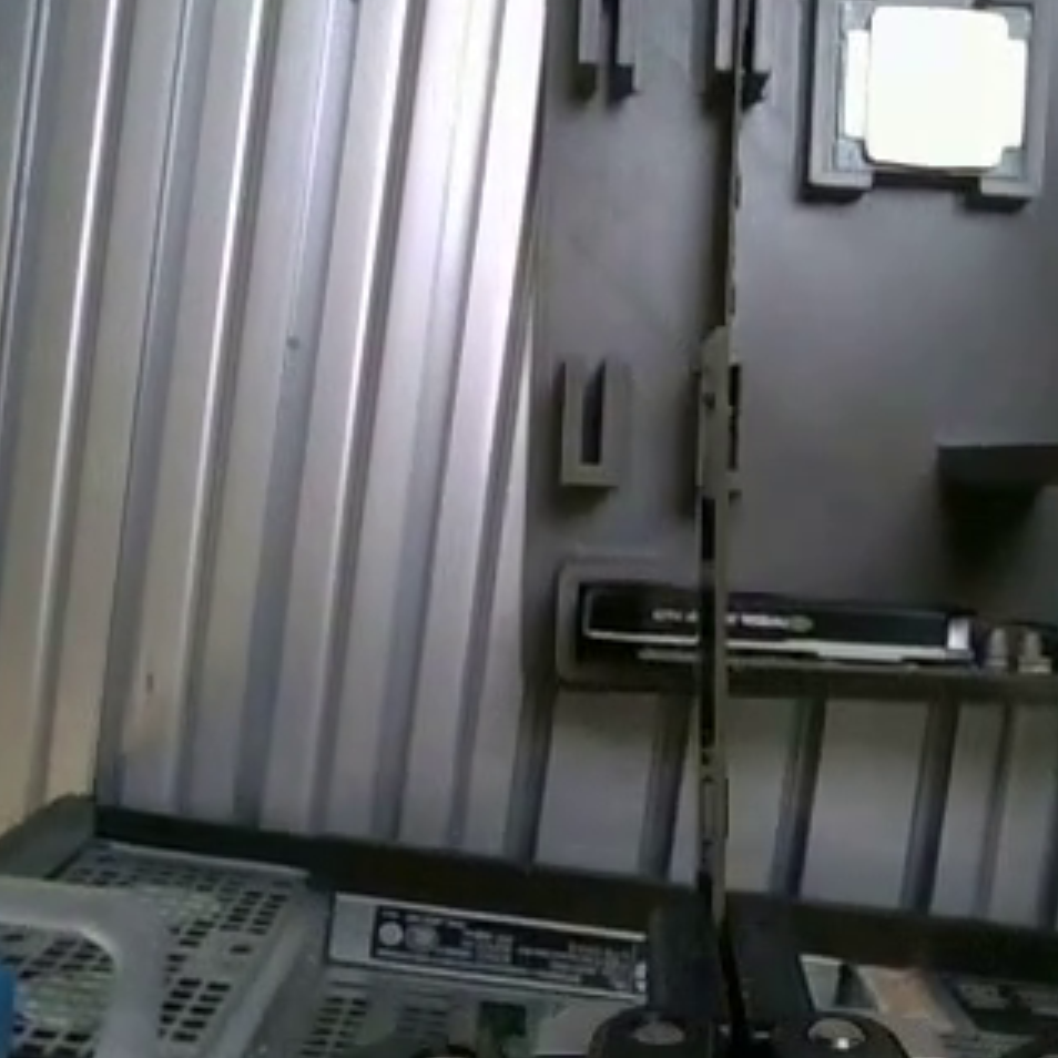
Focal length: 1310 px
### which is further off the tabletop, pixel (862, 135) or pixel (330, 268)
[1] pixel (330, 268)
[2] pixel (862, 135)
[2]

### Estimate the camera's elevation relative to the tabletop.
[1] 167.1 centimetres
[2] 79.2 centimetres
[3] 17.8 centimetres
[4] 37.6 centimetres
[4]

